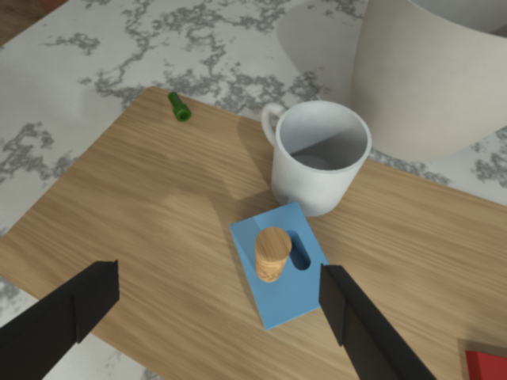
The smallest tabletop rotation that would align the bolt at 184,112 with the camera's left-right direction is 61 degrees.
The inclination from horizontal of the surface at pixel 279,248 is 0 degrees.
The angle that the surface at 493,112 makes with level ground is 85 degrees.
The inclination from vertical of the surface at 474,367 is 0 degrees.
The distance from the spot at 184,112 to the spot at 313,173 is 193 mm.
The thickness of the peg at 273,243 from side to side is 20 mm.
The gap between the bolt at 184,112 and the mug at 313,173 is 94 mm.
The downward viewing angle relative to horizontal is 61 degrees.
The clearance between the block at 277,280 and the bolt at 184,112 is 160 mm.
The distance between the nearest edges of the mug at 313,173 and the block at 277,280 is 6 mm.
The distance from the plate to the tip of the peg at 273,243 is 60 mm.
